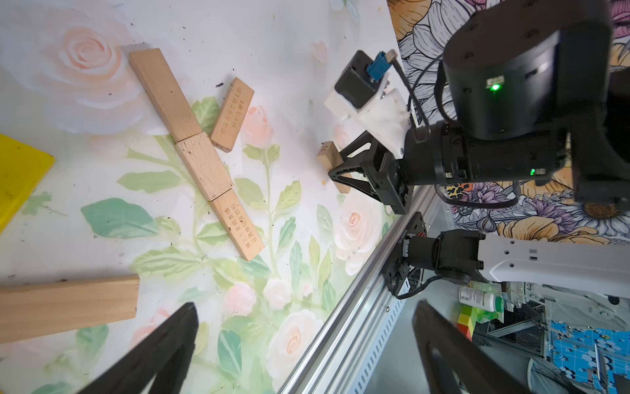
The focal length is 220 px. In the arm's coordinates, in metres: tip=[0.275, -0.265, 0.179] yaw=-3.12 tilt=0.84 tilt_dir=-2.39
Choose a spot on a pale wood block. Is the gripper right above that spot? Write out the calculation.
Pale wood block: pixel (149, 64)
Spot straight below the gripper: (202, 250)
Error right in the picture ~ -0.049 m
Error up in the picture ~ 0.158 m
Picture right, in the arm's axes = (cos(yaw), sin(yaw)) = (cos(-3.12), sin(-3.12)) = (-1.000, -0.022)
Picture up, in the arm's axes = (-sin(yaw), cos(yaw)) = (0.022, -1.000)
Move = error right * picture right + error up * picture up = -0.049 * (-1.000, -0.022) + 0.158 * (0.022, -1.000) = (0.052, -0.157) m
Goal = tip + move = (0.275, -0.265) + (0.052, -0.157) = (0.327, -0.422) m
Distance to move = sqrt(0.052**2 + (-0.157)**2) = 0.165 m
Lined up (within 0.02 m)? 0.165 >= 0.02, so no
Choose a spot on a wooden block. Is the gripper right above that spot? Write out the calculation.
Wooden block: pixel (239, 96)
Spot straight below the gripper: (202, 250)
Error right in the picture ~ 0.033 m
Error up in the picture ~ 0.156 m
Picture right, in the arm's axes = (cos(yaw), sin(yaw)) = (cos(-3.12), sin(-3.12)) = (-1.000, -0.022)
Picture up, in the arm's axes = (-sin(yaw), cos(yaw)) = (0.022, -1.000)
Move = error right * picture right + error up * picture up = 0.033 * (-1.000, -0.022) + 0.156 * (0.022, -1.000) = (-0.030, -0.157) m
Goal = tip + move = (0.275, -0.265) + (-0.030, -0.157) = (0.245, -0.422) m
Distance to move = sqrt((-0.030)**2 + (-0.157)**2) = 0.160 m
Lined up (within 0.02 m)? 0.160 >= 0.02, so no
